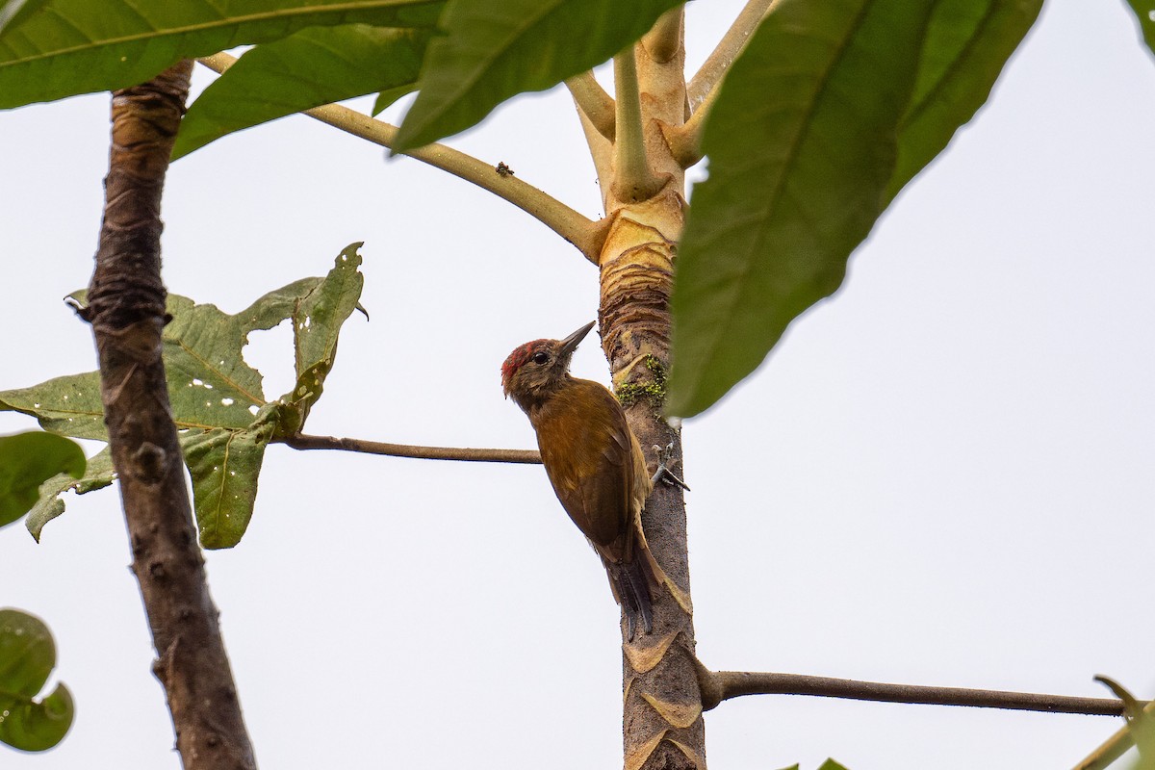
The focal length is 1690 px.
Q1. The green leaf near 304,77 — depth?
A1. Roughly 813 mm.

